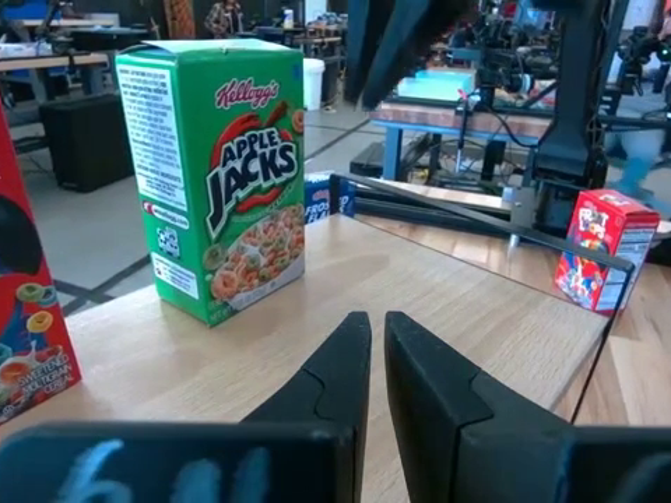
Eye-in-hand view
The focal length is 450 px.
[INFO] which farther the spot at pixel [92, 97] or the spot at pixel [559, 336]: the spot at pixel [92, 97]
[INFO] which farther the spot at pixel [527, 190] or the spot at pixel [615, 383]: the spot at pixel [527, 190]
[INFO] which farther the spot at pixel [85, 73] or the spot at pixel [645, 398]: the spot at pixel [85, 73]
